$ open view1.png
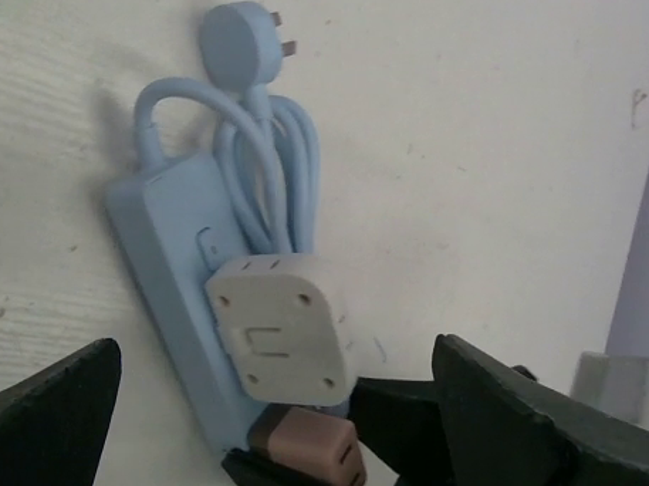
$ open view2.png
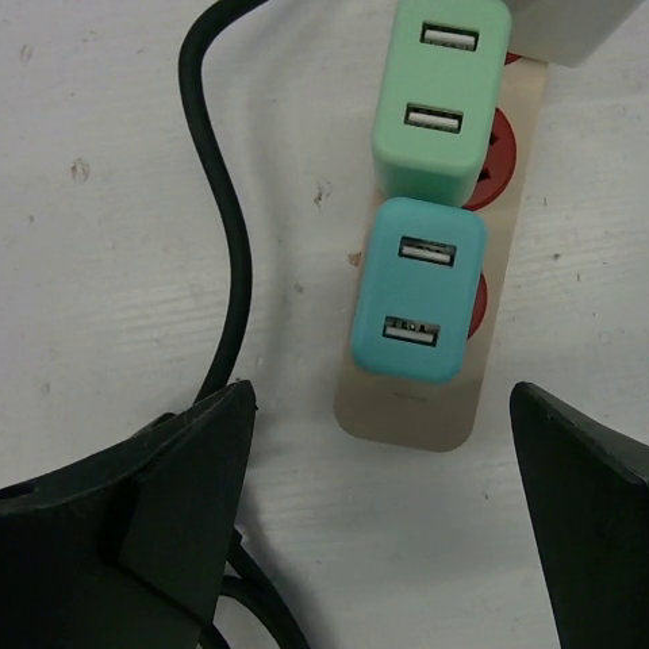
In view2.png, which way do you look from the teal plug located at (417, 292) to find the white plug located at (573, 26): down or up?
Up

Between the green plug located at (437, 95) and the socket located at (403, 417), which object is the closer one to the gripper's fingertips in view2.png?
The socket

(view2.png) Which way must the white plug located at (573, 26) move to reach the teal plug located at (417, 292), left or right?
Left

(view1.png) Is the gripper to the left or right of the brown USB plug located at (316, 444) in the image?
Left

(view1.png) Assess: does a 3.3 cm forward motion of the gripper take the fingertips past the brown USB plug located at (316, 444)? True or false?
True

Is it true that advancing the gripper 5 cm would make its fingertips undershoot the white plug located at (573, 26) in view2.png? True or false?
True

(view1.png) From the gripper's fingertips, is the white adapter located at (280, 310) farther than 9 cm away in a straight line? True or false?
False

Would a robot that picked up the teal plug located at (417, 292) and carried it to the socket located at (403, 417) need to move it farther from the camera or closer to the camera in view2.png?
Farther

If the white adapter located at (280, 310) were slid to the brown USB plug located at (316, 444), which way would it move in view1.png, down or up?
Down

